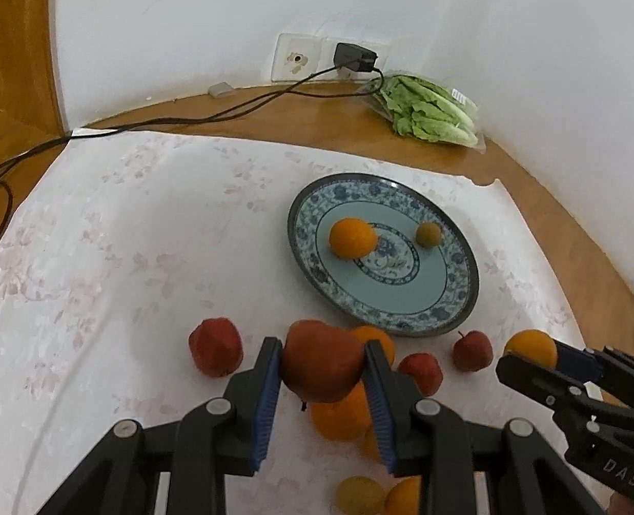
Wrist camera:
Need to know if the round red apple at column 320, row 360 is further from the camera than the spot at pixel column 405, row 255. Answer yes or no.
no
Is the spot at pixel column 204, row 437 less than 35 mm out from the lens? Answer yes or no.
no
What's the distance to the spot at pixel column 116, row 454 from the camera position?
53 mm
